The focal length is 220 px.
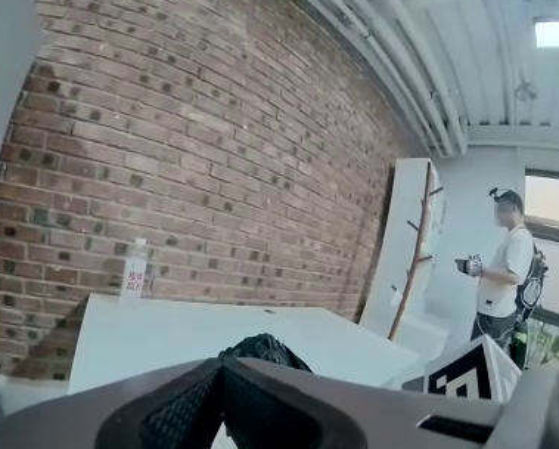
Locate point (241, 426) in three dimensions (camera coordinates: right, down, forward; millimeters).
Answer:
(-12, 89, 76)

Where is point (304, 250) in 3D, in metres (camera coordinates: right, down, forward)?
(0.131, 0.132, 1.175)

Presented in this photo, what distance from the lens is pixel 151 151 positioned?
0.633 meters

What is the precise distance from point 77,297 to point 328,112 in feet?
4.699

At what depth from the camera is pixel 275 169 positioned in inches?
38.94

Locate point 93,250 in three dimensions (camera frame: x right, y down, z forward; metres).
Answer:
(-0.562, 0.067, 0.526)

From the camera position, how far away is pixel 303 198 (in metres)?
1.128

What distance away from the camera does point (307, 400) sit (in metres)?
0.065

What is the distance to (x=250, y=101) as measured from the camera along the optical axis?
875 mm

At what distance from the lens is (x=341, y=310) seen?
153.2cm

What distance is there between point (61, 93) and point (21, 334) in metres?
0.787

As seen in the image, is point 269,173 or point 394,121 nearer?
point 269,173

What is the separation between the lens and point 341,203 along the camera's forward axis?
1.355m

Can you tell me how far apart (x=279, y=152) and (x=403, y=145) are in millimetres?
1570

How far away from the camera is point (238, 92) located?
0.836 m

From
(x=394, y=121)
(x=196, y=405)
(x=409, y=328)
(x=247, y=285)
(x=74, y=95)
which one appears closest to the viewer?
(x=196, y=405)

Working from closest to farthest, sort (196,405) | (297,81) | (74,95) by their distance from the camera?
1. (196,405)
2. (74,95)
3. (297,81)

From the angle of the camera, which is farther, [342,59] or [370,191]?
[370,191]

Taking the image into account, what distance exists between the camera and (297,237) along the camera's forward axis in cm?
112.4

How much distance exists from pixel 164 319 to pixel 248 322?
0.310m

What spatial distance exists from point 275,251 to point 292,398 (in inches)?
38.25

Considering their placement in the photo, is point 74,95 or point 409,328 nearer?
point 74,95

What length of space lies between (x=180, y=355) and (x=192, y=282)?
1.241 feet
